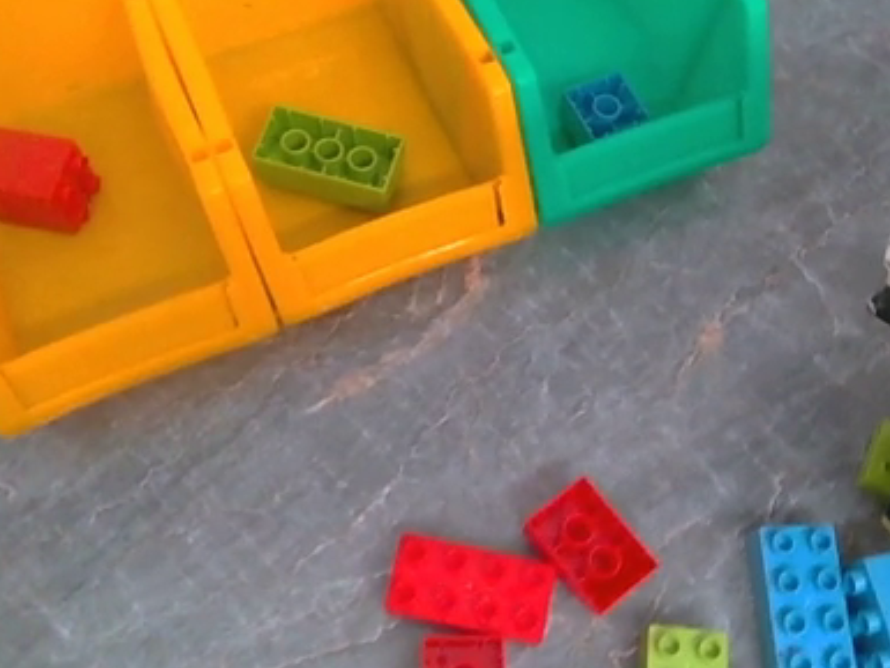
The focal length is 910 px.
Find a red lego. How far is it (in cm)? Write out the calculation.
Location: (33, 181)
Edges: (27, 227), (43, 136)
Apparent size = √((43 − 27)² + (227 − 136)²) = 92 px
True size ≈ 4.2 cm
Depth = focal length × true size ÷ apparent size = 910 × 4.2 ÷ 92 = 41.5 cm
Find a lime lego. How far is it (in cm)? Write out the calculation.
Location: (329, 156)
Edges: (318, 198), (338, 119)
Apparent size = √((338 − 318)² + (198 − 119)²) = 81 px
True size ≈ 3.8 cm
Depth = focal length × true size ÷ apparent size = 910 × 3.8 ÷ 81 = 42.7 cm
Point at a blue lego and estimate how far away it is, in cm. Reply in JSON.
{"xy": [606, 105], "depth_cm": 43.7}
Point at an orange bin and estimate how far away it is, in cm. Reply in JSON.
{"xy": [456, 63], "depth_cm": 39.2}
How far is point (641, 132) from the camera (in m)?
0.403
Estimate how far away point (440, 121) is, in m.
0.448
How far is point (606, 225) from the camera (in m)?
0.441
